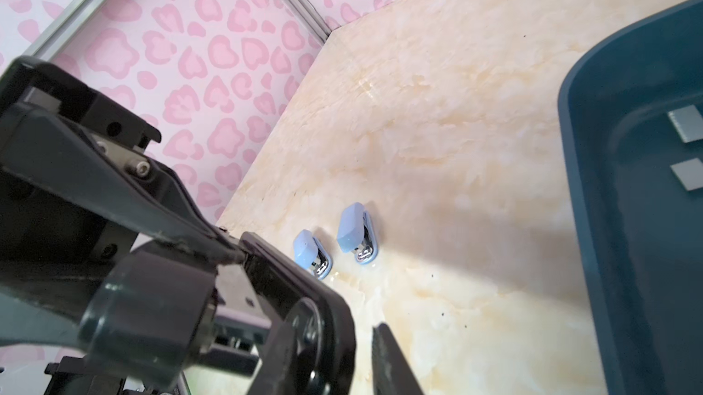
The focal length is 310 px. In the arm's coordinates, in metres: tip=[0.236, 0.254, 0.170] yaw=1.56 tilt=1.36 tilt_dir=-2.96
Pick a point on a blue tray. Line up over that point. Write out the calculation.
Blue tray: pixel (677, 249)
Where the gripper would land: (330, 341)
Offset right in the image: about 0.112 m
Offset up in the image: about 0.057 m
Image right, in the arm's axes = (cos(yaw), sin(yaw)) = (cos(1.56), sin(1.56)) = (0.011, 1.000)
Image up, in the arm's axes = (-sin(yaw), cos(yaw)) = (-1.000, 0.011)
Move = offset right * image right + offset up * image up = 0.112 * (0.011, 1.000) + 0.057 * (-1.000, 0.011) = (-0.056, 0.113) m
Goal = tip + move = (0.236, 0.254) + (-0.056, 0.113) = (0.180, 0.367) m
Distance to move = sqrt((-0.056)^2 + 0.113^2) = 0.126 m
Lined up before moving (within 0.02 m)? 0.126 >= 0.02, so no
